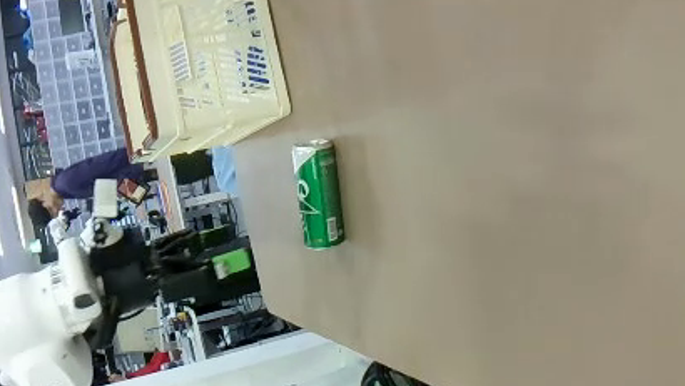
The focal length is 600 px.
The 3D distance between the green can at (x=318, y=194) and the Shopping basket at (x=204, y=50) comes to 10.3in.
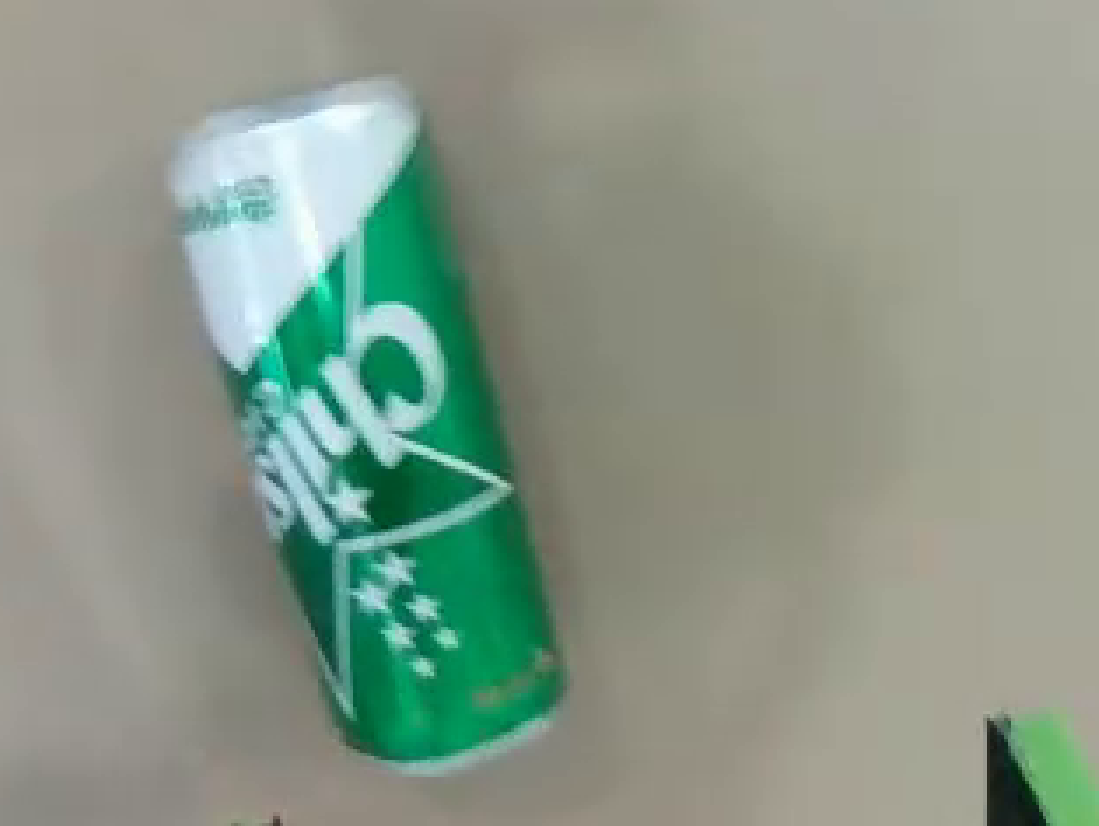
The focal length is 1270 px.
The 3D distance between the green can at (x=362, y=425) and the table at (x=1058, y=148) comes to 7.1in.
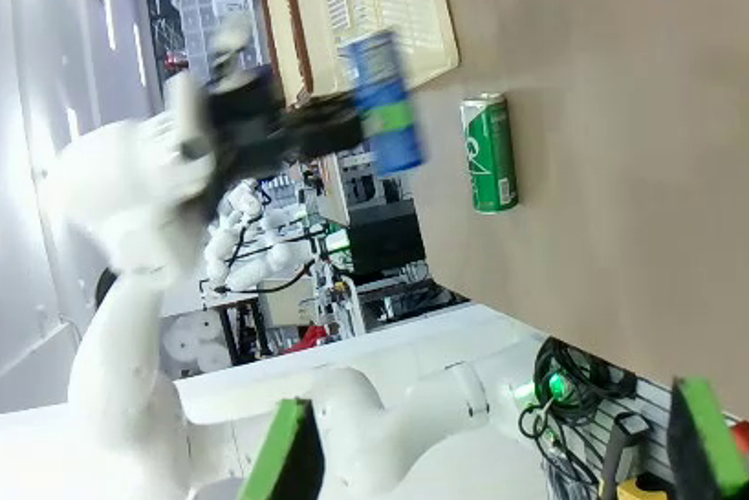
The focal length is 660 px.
The 3D distance between the blue-and-white can at (x=385, y=103) and the green can at (x=489, y=152) comes to 7.0in.
